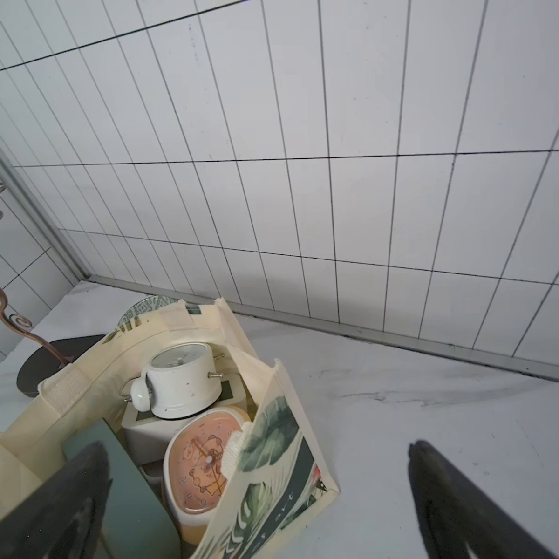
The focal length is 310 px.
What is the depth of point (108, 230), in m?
0.717
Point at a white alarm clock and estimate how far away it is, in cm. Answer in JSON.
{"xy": [176, 387], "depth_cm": 32.9}
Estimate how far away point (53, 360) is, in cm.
64.8
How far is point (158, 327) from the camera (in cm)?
36.2
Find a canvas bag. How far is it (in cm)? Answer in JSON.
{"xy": [282, 486], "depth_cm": 28.2}
